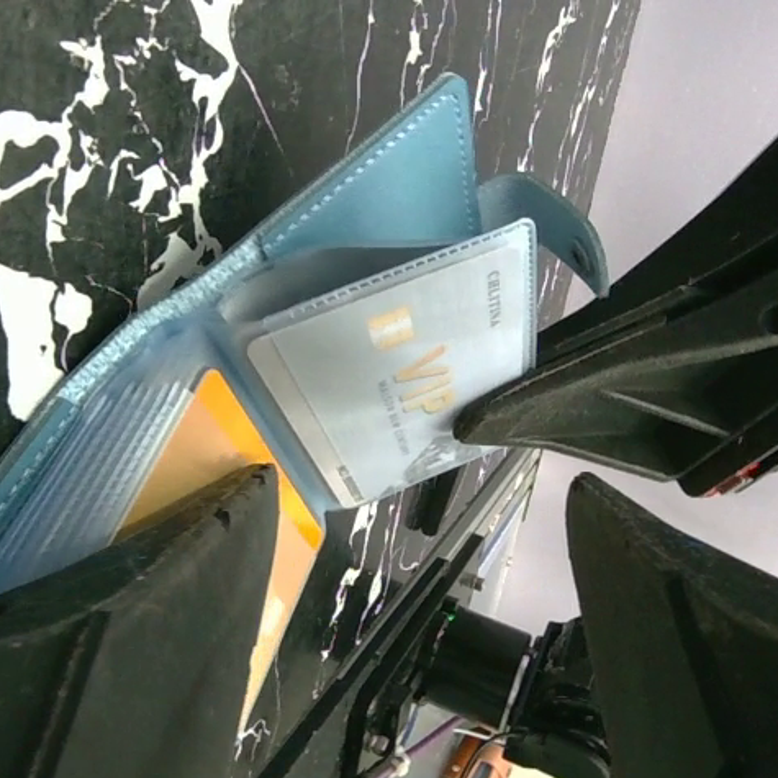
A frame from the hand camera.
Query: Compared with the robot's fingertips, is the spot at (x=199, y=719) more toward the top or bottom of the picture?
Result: Bottom.
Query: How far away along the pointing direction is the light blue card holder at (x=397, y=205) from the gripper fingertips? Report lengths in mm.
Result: Approx. 42 millimeters.
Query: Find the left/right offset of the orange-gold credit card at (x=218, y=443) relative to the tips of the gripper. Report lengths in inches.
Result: 1.5 inches left.
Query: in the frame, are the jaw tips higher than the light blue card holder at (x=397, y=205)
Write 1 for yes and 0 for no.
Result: 0.
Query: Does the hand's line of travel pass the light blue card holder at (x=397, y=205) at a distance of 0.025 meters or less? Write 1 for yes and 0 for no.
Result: 0
